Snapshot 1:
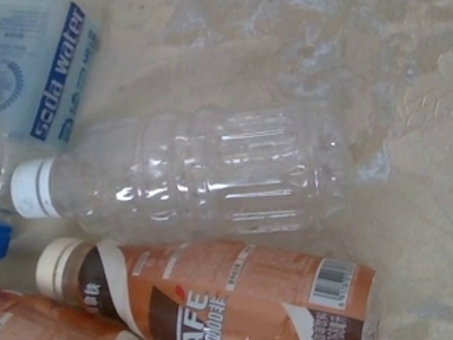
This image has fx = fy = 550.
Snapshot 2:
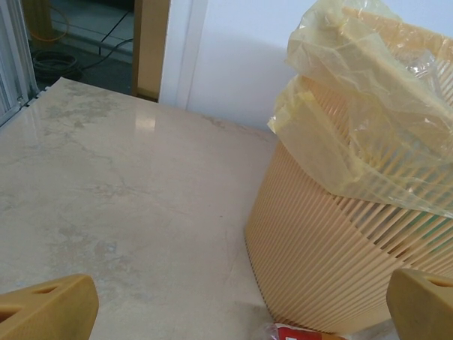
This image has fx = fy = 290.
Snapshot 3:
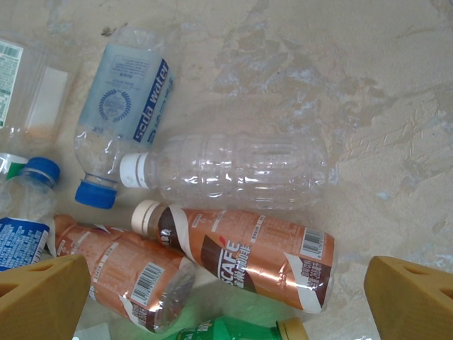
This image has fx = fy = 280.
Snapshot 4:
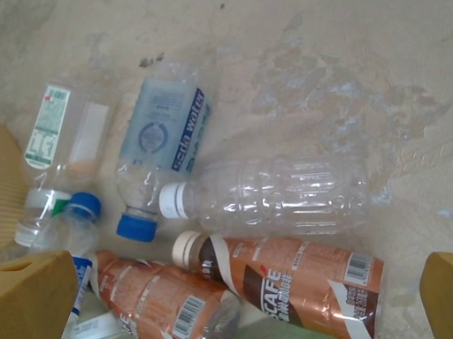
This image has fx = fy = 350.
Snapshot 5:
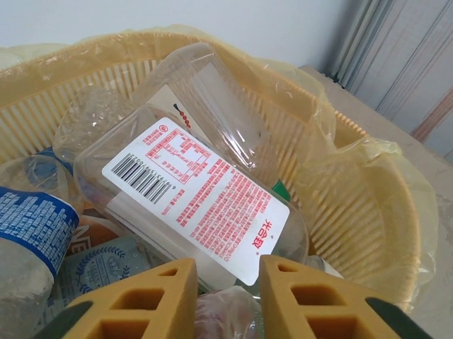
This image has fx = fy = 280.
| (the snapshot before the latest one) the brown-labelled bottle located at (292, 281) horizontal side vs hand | Right |
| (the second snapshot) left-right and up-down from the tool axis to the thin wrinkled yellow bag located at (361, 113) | 73 millimetres to the right, then 30 millimetres up |
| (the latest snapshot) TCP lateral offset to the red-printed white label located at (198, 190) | 14 millimetres to the left |
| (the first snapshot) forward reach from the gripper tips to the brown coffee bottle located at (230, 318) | 88 millimetres |
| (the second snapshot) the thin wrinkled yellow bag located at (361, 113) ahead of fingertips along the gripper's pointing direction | 105 millimetres |
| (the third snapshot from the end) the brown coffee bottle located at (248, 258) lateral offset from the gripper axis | 14 millimetres to the right |
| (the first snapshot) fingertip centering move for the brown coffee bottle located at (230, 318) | 5 millimetres to the right, then 97 millimetres down |
